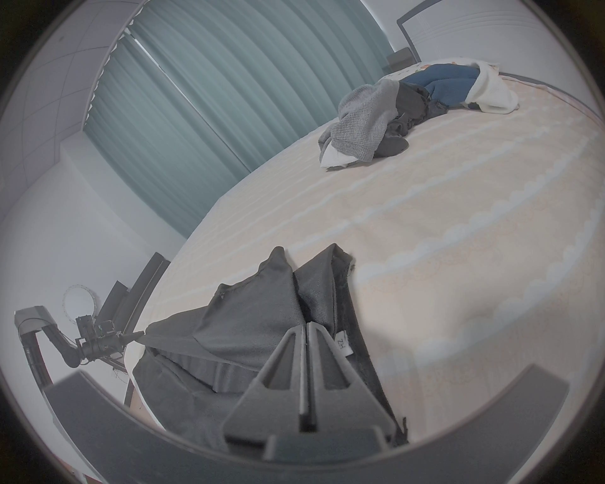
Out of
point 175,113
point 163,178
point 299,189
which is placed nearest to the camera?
point 299,189

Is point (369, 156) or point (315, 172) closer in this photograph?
point (369, 156)

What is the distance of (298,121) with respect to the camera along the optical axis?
1244 mm

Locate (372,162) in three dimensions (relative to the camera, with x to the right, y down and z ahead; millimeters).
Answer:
(125, -141, 259)

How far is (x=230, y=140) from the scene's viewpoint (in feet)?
4.492

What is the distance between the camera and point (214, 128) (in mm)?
1272

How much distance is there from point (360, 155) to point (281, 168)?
1.554 ft

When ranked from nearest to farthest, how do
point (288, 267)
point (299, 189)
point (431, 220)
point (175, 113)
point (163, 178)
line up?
point (431, 220) → point (288, 267) → point (299, 189) → point (175, 113) → point (163, 178)

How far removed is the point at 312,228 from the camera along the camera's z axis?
233 mm

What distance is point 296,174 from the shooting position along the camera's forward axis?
1.486 feet

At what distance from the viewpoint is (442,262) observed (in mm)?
104

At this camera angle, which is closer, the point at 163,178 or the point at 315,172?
the point at 315,172

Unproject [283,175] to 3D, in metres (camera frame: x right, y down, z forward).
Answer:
(-0.062, -0.225, 0.533)

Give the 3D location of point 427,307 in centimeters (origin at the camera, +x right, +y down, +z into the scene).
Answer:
(8.7, 4.6, 9.3)

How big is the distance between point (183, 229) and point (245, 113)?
6.506 ft

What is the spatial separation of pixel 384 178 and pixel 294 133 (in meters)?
1.441

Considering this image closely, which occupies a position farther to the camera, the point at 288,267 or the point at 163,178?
the point at 163,178

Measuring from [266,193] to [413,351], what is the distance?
0.523 m

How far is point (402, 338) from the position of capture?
0.090 metres

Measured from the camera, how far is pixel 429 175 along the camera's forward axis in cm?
16.4

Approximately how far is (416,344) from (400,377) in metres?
0.024

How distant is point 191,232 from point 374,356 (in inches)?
112.86

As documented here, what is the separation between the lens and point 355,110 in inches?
8.52
